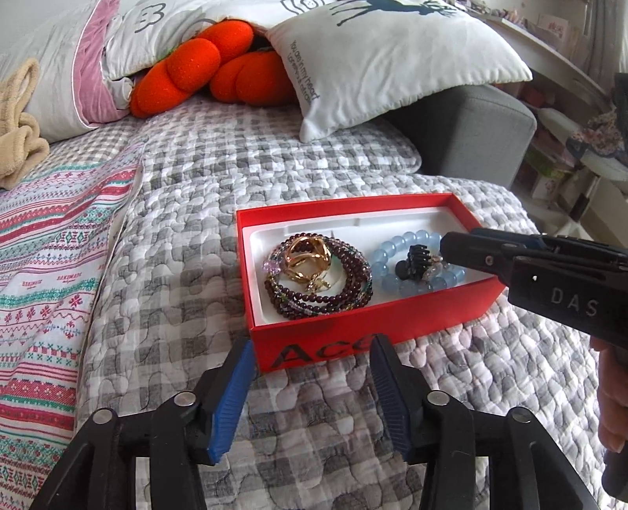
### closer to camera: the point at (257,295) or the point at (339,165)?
The point at (257,295)

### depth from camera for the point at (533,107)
91 centimeters

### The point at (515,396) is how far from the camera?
16 centimeters

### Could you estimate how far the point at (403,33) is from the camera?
32 centimeters

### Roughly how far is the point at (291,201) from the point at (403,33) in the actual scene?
33 centimeters

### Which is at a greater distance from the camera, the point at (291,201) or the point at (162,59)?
The point at (162,59)

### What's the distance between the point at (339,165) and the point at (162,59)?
59 centimeters

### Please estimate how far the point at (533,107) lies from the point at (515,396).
141 centimeters

